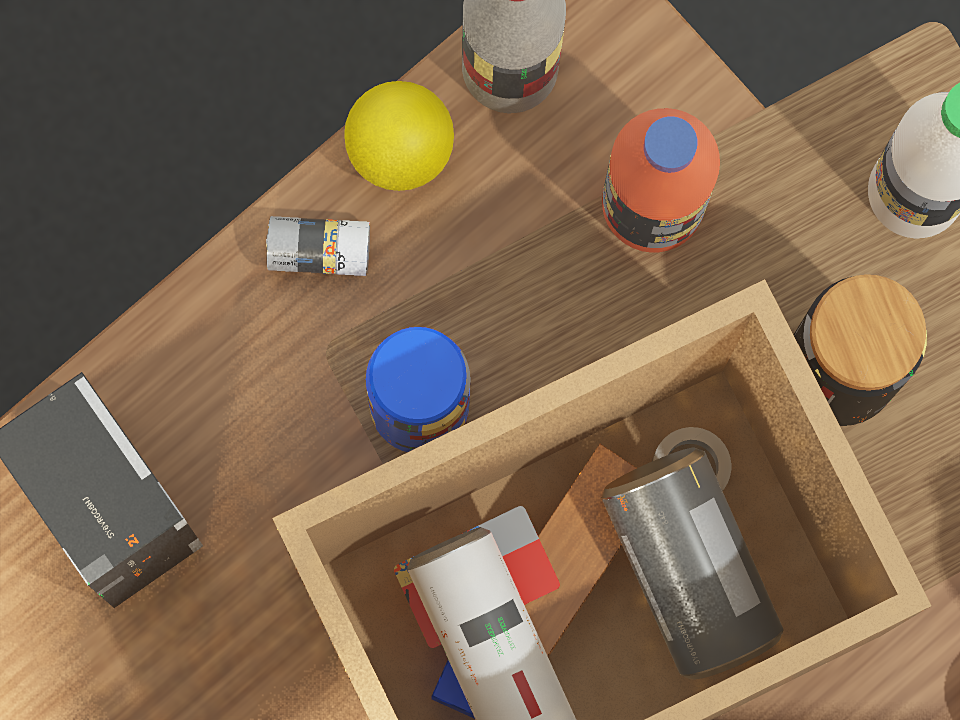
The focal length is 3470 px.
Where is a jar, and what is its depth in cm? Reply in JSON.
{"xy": [417, 387], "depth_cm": 198.7}
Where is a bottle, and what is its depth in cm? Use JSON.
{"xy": [660, 179], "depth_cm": 198.9}
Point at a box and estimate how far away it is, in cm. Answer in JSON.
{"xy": [95, 492], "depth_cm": 194.7}
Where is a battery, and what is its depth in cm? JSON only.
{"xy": [318, 246], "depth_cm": 209.6}
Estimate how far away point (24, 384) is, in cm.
307.3
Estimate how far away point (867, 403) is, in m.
2.02
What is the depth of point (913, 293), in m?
2.13
